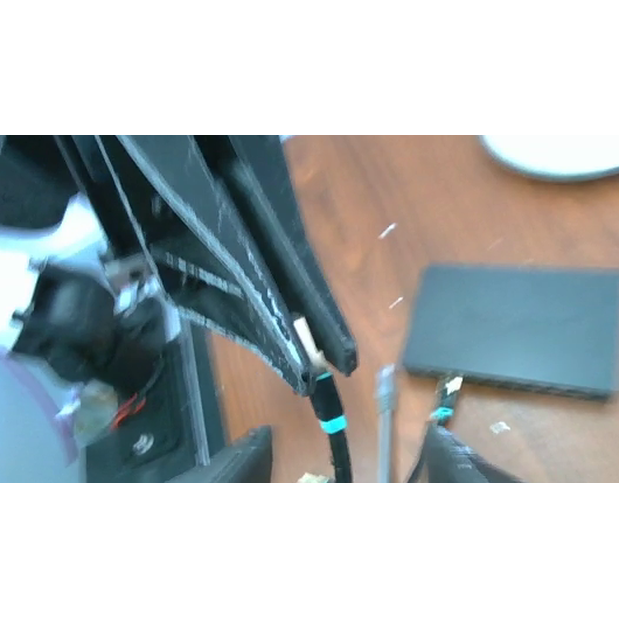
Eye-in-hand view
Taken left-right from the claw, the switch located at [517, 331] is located 12.9 cm right.
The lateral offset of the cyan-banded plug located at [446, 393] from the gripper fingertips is 7.6 cm right.
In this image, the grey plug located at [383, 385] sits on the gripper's right.
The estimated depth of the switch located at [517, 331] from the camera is 35.3 cm.
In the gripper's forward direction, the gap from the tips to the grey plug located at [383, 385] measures 17.0 cm.
